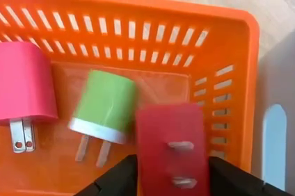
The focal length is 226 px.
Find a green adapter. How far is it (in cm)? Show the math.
Position in the image: (104, 106)
Edges: (74, 111), (130, 126)
Size in the image = √((130 - 74)² + (126 - 111)²) = 58 px
True size ≈ 3.0 cm
Depth = focal length · true size / size in the image = 226 · 3.0 / 58 = 11.7 cm
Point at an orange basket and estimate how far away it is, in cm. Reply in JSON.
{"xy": [230, 55], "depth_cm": 10.8}
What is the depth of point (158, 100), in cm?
14.9
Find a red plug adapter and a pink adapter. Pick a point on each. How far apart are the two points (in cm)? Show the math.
Red plug adapter: pixel (172, 165), depth ≈ 9.1 cm
Pink adapter: pixel (12, 86), depth ≈ 10.7 cm
Offset across the image ≈ 8.2 cm
Depth offset = 10.7 - 9.1 = 1.6 cm
Straight-line distance = √(offset across the image² + depth offset²) = √(8.2² + 1.6²) = 8.4 cm
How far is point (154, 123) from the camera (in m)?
0.091
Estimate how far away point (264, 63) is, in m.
0.102
